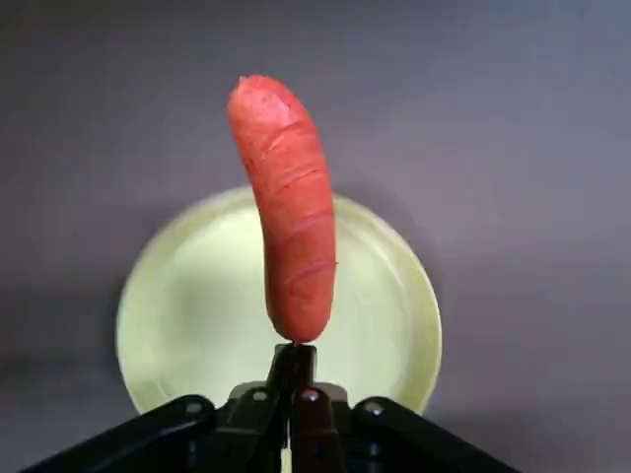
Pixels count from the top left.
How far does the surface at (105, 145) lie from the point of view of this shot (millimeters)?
214

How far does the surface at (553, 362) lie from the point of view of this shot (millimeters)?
245

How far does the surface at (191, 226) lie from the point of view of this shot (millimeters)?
206

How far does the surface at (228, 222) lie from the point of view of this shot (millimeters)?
216

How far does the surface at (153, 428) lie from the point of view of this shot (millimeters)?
94

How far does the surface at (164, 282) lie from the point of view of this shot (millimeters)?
218

